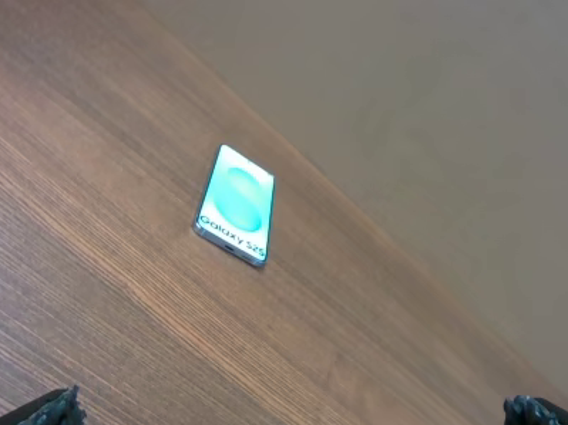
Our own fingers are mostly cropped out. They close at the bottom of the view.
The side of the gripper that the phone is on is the left.
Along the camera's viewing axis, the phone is 15.9 inches out.
